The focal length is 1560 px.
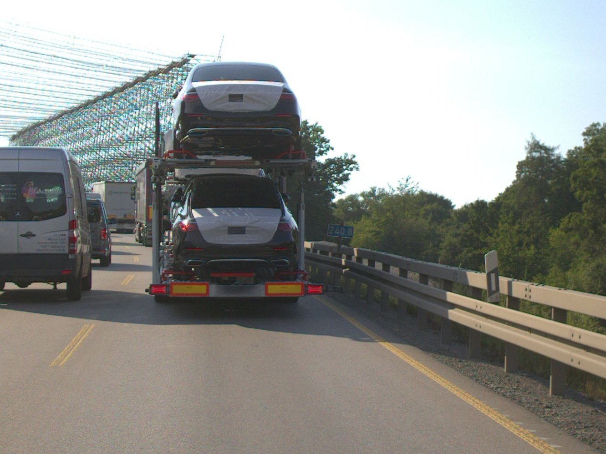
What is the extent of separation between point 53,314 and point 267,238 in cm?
363

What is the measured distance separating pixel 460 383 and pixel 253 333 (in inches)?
247

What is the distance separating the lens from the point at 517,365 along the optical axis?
15853 mm

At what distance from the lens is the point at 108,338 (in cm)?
1906

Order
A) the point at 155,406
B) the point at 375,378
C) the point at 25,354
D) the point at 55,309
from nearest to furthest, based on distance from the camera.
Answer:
the point at 155,406
the point at 375,378
the point at 25,354
the point at 55,309

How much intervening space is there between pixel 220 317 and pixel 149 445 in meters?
12.4

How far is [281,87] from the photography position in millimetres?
22091

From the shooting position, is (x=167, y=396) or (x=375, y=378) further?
(x=375, y=378)

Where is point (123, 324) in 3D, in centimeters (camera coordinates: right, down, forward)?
(-250, 135, 2167)

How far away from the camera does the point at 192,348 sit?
18.0 m

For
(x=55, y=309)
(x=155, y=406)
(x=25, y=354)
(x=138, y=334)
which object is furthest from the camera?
(x=55, y=309)

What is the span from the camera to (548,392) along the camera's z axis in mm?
14390

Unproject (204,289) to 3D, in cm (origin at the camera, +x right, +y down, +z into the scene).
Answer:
(-140, 88, 2220)

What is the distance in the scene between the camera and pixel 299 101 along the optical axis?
72.8ft

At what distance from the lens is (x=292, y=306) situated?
25.8m

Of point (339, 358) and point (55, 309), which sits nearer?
point (339, 358)

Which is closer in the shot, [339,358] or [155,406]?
[155,406]

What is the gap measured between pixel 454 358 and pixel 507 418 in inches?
213

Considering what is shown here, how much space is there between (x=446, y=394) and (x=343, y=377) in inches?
64.0

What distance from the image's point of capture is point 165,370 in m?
15.5

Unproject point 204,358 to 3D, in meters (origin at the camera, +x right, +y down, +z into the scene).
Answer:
(-1.06, 1.41, 16.79)

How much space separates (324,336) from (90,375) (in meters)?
5.62

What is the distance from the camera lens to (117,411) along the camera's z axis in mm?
12027
